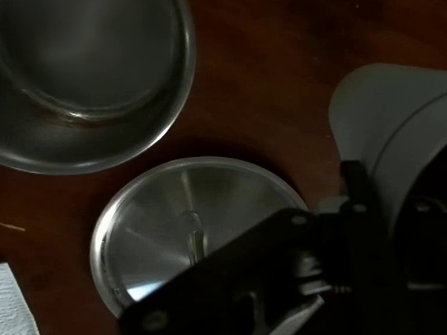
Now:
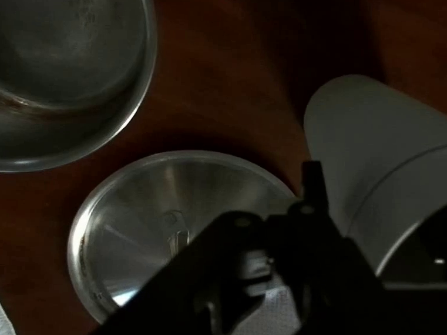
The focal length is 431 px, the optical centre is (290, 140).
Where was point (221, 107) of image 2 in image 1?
[238, 118]
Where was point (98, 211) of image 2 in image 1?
[120, 212]
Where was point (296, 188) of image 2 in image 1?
[303, 192]
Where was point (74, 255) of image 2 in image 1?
[96, 253]
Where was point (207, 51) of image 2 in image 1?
[227, 67]
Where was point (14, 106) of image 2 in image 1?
[52, 114]
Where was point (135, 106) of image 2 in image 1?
[175, 118]
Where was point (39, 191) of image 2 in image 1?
[67, 192]
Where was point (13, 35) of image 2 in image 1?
[53, 50]
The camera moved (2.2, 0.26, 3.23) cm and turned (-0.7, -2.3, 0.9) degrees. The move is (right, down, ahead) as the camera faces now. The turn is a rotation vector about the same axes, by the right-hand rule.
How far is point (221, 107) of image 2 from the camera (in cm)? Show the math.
Match in image 1: (238, 118)
Lens distortion: small
Corrected for the turn = (238, 118) rotated by (0.7, 2.3, -0.9) degrees = (255, 113)
Shift in x = 255 - 221 = 34 px
Pixels from centre = 255 - 290 = -35 px
Depth = (focal length * move right - pixels from centre * move ahead) / shift = (431 * 2.2 - (-35) * 3.23) / 34 = (948.2 - (-113.05)) / 34 = 1061.25 / 34 = 31.2 cm
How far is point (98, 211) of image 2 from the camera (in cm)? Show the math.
Match in image 1: (120, 212)
Lens distortion: small
Corrected for the turn = (120, 212) rotated by (0.7, 2.3, -0.9) degrees = (141, 208)
Shift in x = 141 - 98 = 43 px
Pixels from centre = 141 - 290 = -149 px
Depth = (focal length * move right - pixels from centre * move ahead) / shift = (431 * 2.2 - (-149) * 3.23) / 43 = (948.2 - (-481.27)) / 43 = 1429.47 / 43 = 33.2 cm
